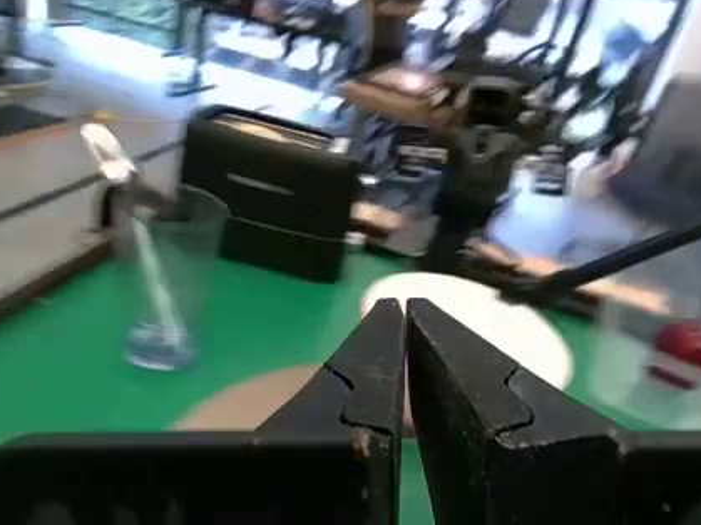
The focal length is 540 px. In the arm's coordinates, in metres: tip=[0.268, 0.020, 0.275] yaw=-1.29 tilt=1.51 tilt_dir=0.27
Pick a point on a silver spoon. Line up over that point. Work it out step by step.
Silver spoon: at (116, 159)
Where the gripper would land: below the image
Error right in the image ≈ -0.188 m
Error up in the image ≈ 0.333 m
Image right, in the arm's axes = (cos(yaw), sin(yaw)) = (cos(-1.29), sin(-1.29)) = (0.277, -0.961)
Image up, in the arm's axes = (-sin(yaw), cos(yaw)) = (0.961, 0.277)
Move = error right * image right + error up * image up = -0.188 * (0.277, -0.961) + 0.333 * (0.961, 0.277) = (0.268, 0.273) m
New position = tip + move = (0.268, 0.020) + (0.268, 0.273) = (0.536, 0.293) m
Distance to move = sqrt(0.268^2 + 0.273^2) = 0.383 m
Lined up already (within 0.02 m)? 0.383 >= 0.02, so no
